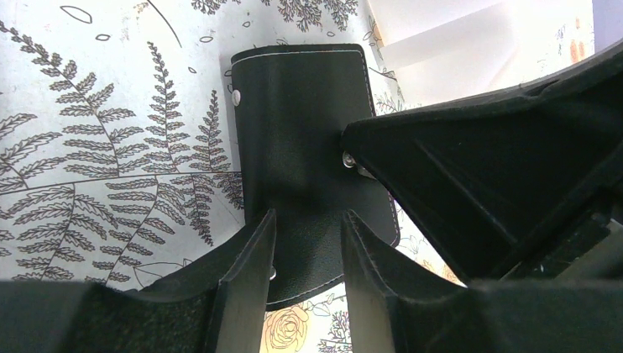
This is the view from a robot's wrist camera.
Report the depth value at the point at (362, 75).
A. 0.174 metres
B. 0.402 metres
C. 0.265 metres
A. 0.174 metres
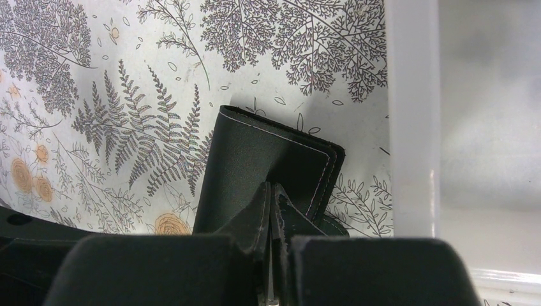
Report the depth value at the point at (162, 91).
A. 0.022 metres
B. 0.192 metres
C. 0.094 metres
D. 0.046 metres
B. 0.192 metres
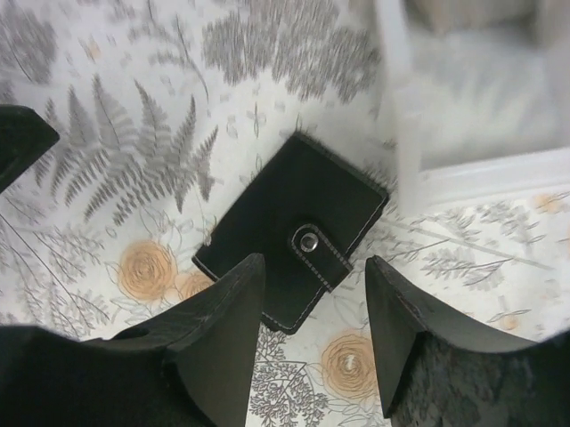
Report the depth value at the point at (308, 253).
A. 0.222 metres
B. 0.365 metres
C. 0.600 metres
A. 0.222 metres
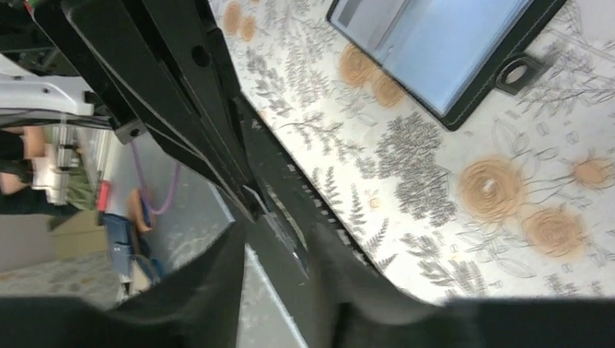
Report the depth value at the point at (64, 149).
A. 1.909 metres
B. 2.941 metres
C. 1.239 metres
C. 1.239 metres
